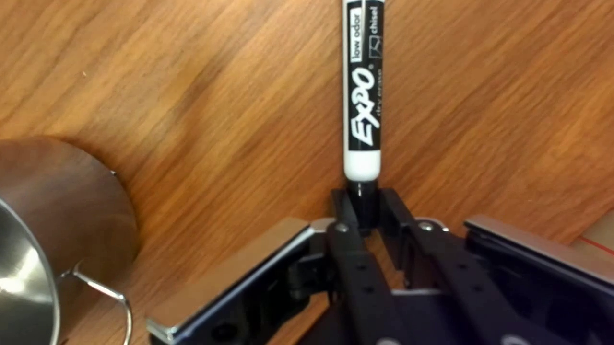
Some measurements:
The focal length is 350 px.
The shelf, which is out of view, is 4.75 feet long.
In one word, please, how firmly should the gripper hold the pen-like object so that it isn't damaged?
Gently
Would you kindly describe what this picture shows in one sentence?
A black gripper holds the capped end of a black and white Expo dry erase marker above a wood-grain surface, with a shiny metal cup with a wire handle lying at the left.
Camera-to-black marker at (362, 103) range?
About 0.155 m.
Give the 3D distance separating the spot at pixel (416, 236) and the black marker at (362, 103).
About 0.064 m.
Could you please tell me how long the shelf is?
4.75 feet
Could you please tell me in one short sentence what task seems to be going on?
The gripper seems to be picking up or placing a marker, possibly in relation to the metal cup.
